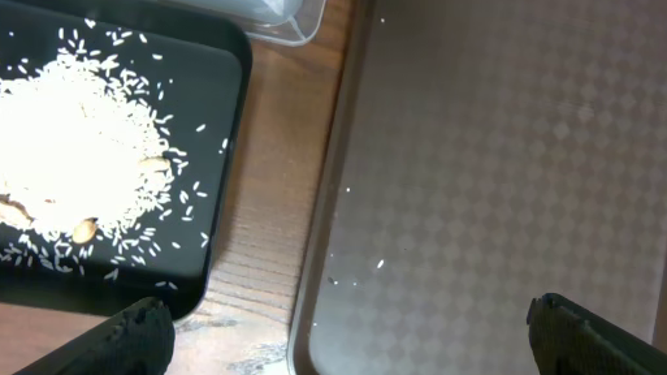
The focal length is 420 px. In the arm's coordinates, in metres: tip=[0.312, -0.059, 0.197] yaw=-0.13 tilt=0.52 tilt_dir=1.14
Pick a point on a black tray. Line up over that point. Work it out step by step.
Black tray: pixel (16, 4)
Going straight down, the gripper lands at: (297, 228)
Gap right in the image ~ -0.184 m
Gap up in the image ~ 0.145 m
Image right, in the arm's axes = (cos(yaw), sin(yaw)) = (cos(-0.13), sin(-0.13)) = (0.992, -0.130)
Image up, in the arm's axes = (-sin(yaw), cos(yaw)) = (0.130, 0.992)
Move = gap right * image right + gap up * image up = -0.184 * (0.992, -0.130) + 0.145 * (0.130, 0.992) = (-0.164, 0.168) m
New position = tip + move = (0.312, -0.059) + (-0.164, 0.168) = (0.148, 0.109) m
Length of the move = sqrt((-0.164)**2 + 0.168**2) = 0.235 m
Lined up already (within 0.02 m)? 0.235 >= 0.02, so no
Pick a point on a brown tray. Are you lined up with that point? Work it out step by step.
Brown tray: pixel (514, 189)
Going straight down, the gripper lands at: (297, 228)
Gap right in the image ~ 0.163 m
Gap up in the image ~ 0.028 m
Image right, in the arm's axes = (cos(yaw), sin(yaw)) = (cos(-0.13), sin(-0.13)) = (0.992, -0.130)
Image up, in the arm's axes = (-sin(yaw), cos(yaw)) = (0.130, 0.992)
Move = gap right * image right + gap up * image up = 0.163 * (0.992, -0.130) + 0.028 * (0.130, 0.992) = (0.165, 0.007) m
New position = tip + move = (0.312, -0.059) + (0.165, 0.007) = (0.477, -0.052) m
Length of the move = sqrt(0.165**2 + 0.007**2) = 0.165 m
Lined up (within 0.02 m)? 0.165 >= 0.02, so no
